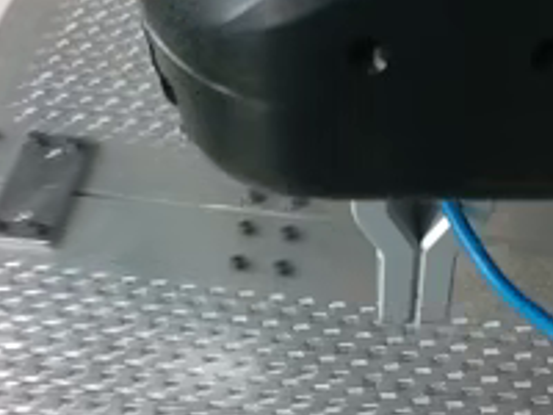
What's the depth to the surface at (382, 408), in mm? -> approx. 490 mm
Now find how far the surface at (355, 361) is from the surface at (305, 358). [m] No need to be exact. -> approx. 0.03 m
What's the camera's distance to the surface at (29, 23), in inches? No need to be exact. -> approx. 29 in
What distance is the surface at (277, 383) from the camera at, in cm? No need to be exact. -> approx. 51 cm
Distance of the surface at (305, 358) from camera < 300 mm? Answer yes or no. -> no
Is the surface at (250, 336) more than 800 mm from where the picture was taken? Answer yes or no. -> no
